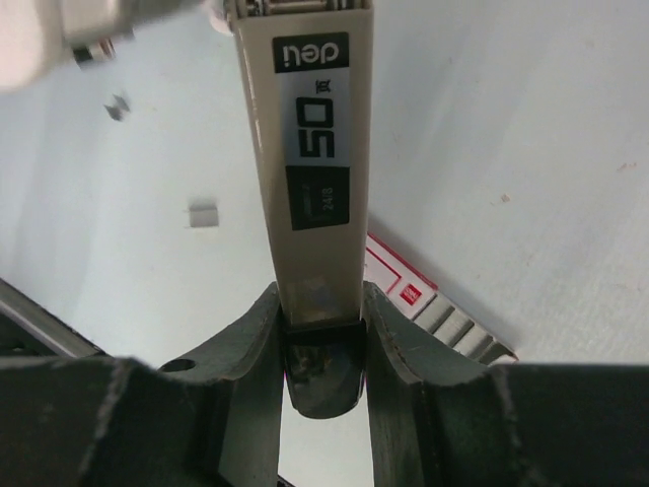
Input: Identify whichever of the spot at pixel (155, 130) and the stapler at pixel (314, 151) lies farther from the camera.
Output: The spot at pixel (155, 130)
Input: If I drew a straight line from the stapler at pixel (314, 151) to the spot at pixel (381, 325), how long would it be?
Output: Around 4.6 cm
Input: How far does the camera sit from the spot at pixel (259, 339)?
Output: Around 9.1 cm
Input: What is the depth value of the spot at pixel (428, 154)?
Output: Around 23.4 cm
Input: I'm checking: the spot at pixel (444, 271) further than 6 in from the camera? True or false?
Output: True
